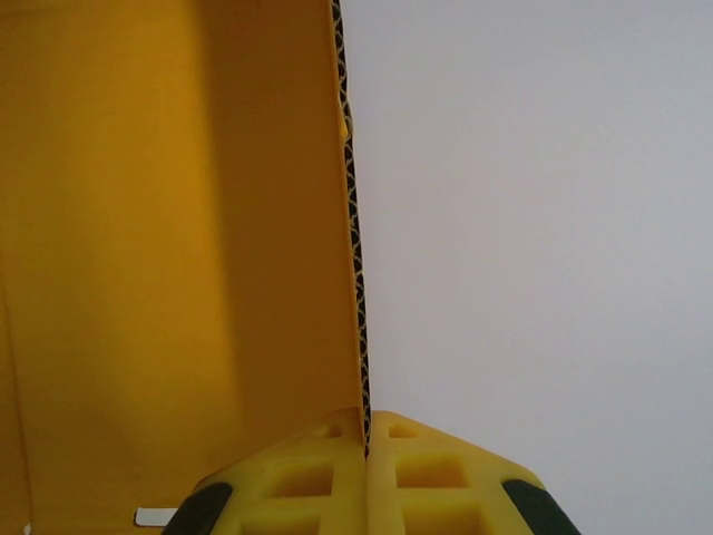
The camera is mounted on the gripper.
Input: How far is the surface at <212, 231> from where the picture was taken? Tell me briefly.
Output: Its depth is about 11.6 centimetres.
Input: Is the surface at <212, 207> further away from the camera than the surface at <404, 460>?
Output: Yes
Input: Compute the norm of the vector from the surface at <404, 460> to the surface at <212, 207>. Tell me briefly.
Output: About 8.0 centimetres, straight-line.
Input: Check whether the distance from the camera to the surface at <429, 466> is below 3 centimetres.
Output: No
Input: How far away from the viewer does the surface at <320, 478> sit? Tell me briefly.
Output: Roughly 7.1 centimetres.
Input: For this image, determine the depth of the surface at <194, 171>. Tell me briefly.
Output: Close to 11.5 centimetres.
